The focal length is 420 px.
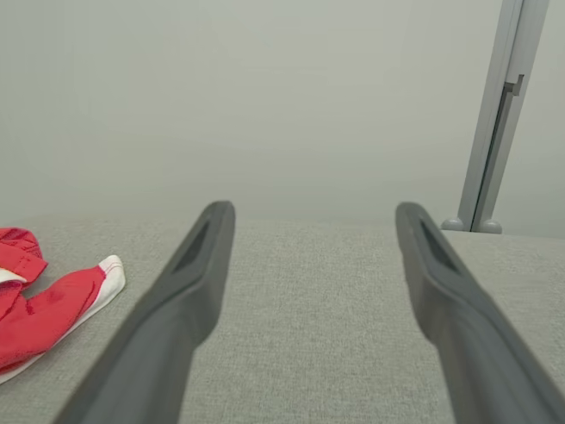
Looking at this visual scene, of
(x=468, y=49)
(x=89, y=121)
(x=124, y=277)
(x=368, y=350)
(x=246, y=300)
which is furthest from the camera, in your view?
(x=89, y=121)

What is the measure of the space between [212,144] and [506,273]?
0.53 meters

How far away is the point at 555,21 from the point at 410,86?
0.780ft

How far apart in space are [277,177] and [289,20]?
26.8 centimetres

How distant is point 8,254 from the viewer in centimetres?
35.7

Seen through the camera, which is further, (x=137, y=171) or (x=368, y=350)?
(x=137, y=171)

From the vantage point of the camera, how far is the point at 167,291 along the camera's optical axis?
0.08 meters

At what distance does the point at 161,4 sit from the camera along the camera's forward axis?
65.6 centimetres

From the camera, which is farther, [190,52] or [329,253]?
[190,52]

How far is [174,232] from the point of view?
0.45 m

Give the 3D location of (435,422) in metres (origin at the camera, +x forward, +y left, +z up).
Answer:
(0.237, -0.087, -0.120)

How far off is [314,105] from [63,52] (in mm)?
424

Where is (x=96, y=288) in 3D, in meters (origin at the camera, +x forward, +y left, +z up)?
(0.335, 0.138, -0.057)

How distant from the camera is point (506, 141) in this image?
67.8 centimetres

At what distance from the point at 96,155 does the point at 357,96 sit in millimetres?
481

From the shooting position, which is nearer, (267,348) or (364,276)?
(267,348)

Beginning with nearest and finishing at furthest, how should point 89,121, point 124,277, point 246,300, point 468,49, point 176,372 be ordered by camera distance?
point 176,372, point 246,300, point 124,277, point 468,49, point 89,121

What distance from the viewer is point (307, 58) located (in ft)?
2.16

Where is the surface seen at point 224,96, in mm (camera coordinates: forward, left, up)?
(708, 96, 192)

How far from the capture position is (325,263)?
38.7cm

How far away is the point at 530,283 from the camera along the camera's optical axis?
13.88 inches

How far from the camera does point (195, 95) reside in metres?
0.71
